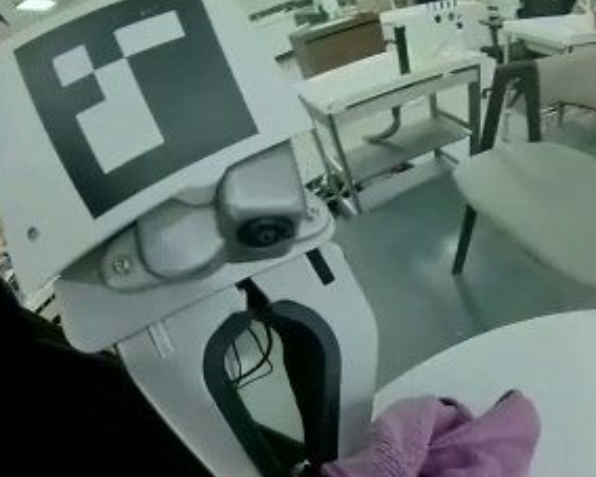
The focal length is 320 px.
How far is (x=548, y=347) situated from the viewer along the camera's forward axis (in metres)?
0.161

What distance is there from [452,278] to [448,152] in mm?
830

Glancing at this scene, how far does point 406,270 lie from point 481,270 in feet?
0.899

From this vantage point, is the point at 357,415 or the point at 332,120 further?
the point at 332,120

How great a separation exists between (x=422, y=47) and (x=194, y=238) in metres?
1.513

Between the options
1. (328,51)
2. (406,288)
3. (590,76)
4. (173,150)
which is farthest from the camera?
(328,51)

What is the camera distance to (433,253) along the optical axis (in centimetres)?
111.0

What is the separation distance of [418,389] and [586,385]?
116 millimetres

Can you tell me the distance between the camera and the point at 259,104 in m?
0.096

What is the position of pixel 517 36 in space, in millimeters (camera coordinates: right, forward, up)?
(1127, 1462, 1234)

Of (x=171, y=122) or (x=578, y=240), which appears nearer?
(x=171, y=122)

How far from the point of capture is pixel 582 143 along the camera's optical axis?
3.989ft

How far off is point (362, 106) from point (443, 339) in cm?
87.7

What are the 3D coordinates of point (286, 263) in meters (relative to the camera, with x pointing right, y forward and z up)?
(-0.004, 0.122, -0.009)

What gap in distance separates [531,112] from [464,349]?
0.783 meters

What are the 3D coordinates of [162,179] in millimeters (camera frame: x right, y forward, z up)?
(-36, 87, 16)

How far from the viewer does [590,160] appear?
1.821 ft

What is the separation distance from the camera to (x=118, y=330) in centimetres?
10.1

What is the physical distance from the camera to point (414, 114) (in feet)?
5.386

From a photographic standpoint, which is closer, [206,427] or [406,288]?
[206,427]

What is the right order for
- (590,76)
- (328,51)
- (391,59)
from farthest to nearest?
(328,51)
(391,59)
(590,76)

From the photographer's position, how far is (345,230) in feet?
4.552

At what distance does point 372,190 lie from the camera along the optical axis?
5.010 feet
